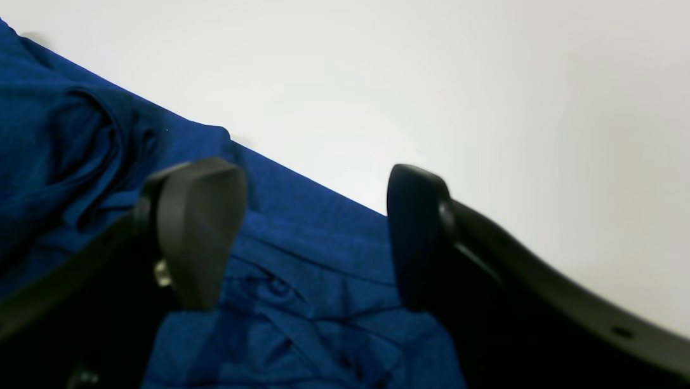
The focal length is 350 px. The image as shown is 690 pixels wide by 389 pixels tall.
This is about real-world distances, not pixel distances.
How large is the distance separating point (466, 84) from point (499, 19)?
0.067m

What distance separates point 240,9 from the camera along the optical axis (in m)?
0.282

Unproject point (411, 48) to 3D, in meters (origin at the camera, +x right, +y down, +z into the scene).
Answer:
(0.051, -0.113, 0.280)

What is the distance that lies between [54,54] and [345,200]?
253 millimetres

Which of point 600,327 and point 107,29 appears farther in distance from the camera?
point 107,29

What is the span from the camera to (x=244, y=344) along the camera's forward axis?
0.683 feet

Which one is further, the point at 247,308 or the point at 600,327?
the point at 247,308

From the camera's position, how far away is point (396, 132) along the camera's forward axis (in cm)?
26.0

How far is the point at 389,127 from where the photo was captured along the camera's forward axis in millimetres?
261

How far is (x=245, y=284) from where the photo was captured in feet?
0.715

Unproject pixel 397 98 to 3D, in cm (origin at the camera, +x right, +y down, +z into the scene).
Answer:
(3.8, -7.1, 26.7)

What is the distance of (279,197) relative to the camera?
24.2 cm

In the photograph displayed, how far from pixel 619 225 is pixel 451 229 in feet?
0.780

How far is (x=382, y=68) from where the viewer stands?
27.4 centimetres

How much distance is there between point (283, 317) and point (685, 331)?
10.24 inches

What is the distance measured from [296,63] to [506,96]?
16.2 centimetres

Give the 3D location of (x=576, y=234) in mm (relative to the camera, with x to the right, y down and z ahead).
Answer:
(158, 28, 247)

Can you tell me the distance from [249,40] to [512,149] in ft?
0.709

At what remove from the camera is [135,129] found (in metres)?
0.243

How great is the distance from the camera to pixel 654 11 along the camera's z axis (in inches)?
11.86
